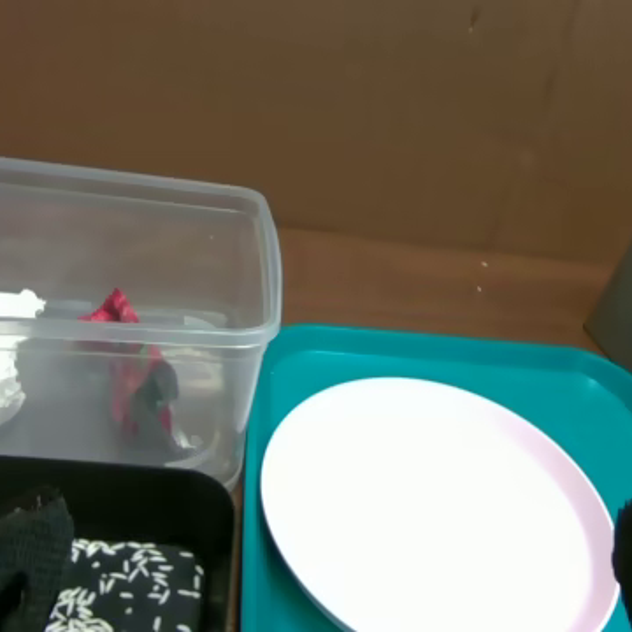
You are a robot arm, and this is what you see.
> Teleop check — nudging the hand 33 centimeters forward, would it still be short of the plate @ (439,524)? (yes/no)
no
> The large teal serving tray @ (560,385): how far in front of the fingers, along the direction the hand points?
30.5 centimeters
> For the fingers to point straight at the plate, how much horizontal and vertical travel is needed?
right 4.9 centimeters, then down 15.6 centimeters
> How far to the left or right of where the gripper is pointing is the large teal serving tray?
right 16.7 centimeters
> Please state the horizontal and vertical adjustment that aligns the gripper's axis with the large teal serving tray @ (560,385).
right 16.7 centimeters, then down 17.0 centimeters
